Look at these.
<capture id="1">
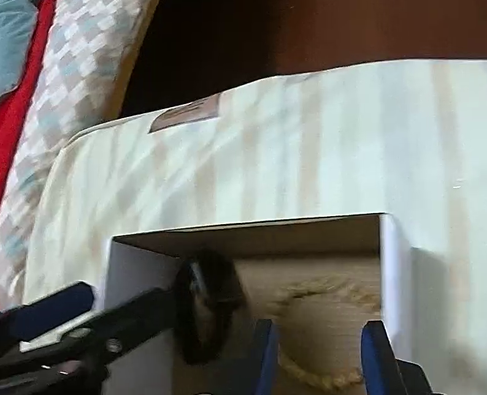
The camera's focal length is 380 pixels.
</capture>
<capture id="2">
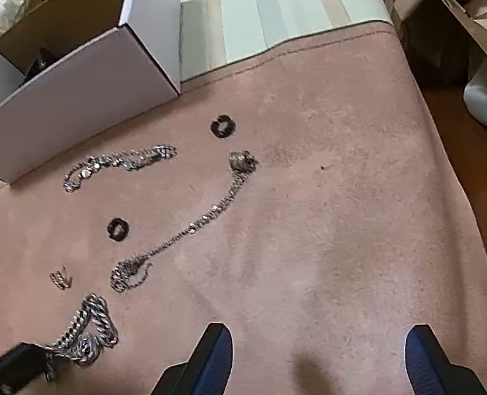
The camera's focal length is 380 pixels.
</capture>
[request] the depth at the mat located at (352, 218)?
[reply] around 0.173 m
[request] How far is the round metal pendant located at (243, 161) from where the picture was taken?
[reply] around 0.203 m
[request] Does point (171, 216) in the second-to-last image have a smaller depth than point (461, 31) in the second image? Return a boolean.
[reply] true
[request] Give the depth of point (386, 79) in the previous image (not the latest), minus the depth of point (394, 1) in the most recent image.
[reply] -0.269 m
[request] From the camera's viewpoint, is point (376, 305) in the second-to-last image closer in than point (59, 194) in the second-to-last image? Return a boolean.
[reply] true
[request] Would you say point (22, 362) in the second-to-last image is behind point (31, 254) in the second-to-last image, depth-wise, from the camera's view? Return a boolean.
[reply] false
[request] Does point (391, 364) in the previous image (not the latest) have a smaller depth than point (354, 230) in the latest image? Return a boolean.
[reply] true
